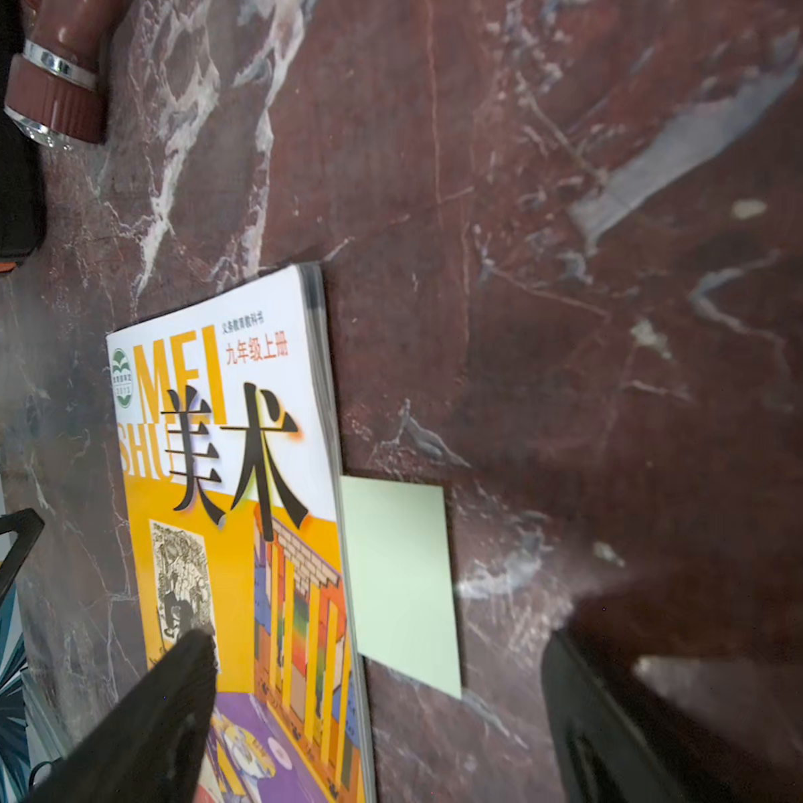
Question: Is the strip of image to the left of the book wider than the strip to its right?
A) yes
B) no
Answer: B

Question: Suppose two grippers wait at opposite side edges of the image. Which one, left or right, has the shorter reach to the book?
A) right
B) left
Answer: B

